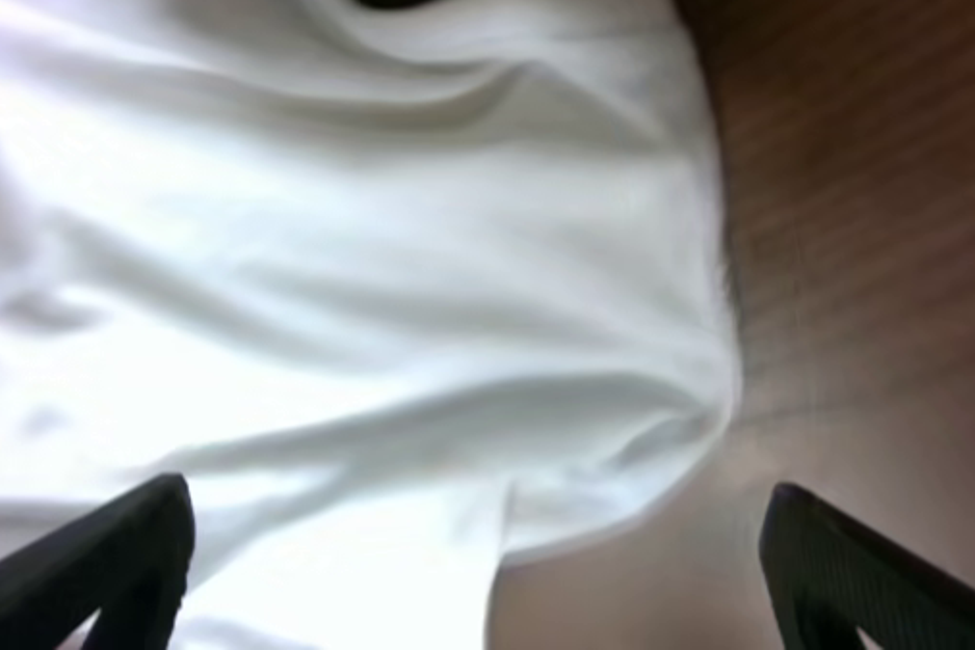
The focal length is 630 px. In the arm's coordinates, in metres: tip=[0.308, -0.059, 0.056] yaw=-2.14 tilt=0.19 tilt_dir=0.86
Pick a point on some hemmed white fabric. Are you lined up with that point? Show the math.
Hemmed white fabric: pixel (293, 234)
Going straight down, the gripper lands at: (532, 329)
Gap right in the picture: about -0.063 m
Gap up in the picture: about 0.021 m
Picture right, in the arm's axes = (cos(yaw), sin(yaw)) = (cos(-2.14), sin(-2.14)) = (-0.539, -0.842)
Picture up, in the arm's axes = (-sin(yaw), cos(yaw)) = (0.842, -0.539)
Move = gap right * picture right + gap up * picture up = -0.063 * (-0.539, -0.842) + 0.021 * (0.842, -0.539) = (0.052, 0.042) m
New position = tip + move = (0.308, -0.059) + (0.052, 0.042) = (0.360, -0.017) m
Length of the move = sqrt(0.052^2 + 0.042^2) = 0.067 m
Lined up (within 0.02 m)? 0.067 >= 0.02, so no
